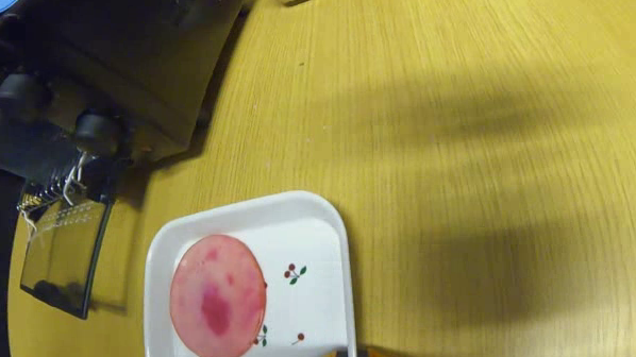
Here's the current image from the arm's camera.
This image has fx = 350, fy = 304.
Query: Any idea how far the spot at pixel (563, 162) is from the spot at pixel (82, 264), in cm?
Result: 41.0 cm
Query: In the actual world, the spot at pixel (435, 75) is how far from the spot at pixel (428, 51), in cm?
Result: 2.5 cm
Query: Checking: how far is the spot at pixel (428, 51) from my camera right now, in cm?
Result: 19.8 cm
